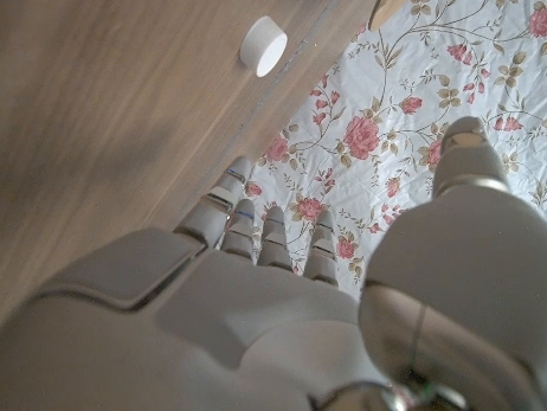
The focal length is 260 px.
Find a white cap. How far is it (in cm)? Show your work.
Pixel: (263, 45)
Opposite edges: (245, 64), (280, 29)
Size in pixels = √((280 − 245)² + (64 − 29)²) = 49 px
Actual size ≈ 3.6 cm
Distance = focal length × actual size ÷ size in pixels = 260 × 3.6 ÷ 49 = 19.1 cm
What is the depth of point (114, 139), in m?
0.16
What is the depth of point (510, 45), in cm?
52.8
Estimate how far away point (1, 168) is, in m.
0.11
